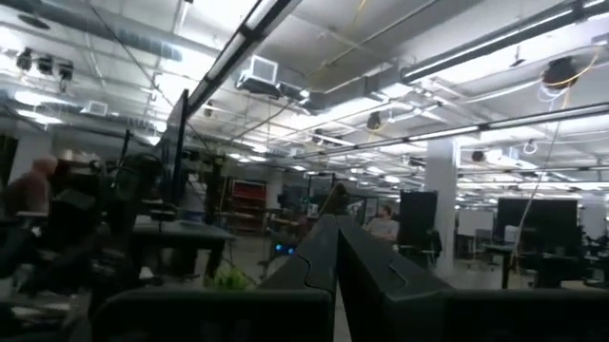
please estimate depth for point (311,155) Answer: Around 421.4 cm.
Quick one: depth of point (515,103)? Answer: Around 334.5 cm.
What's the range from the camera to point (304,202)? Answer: Around 405.9 cm.
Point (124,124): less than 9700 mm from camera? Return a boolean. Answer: True
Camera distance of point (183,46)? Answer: Around 299.2 cm.
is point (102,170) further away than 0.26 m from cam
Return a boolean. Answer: True
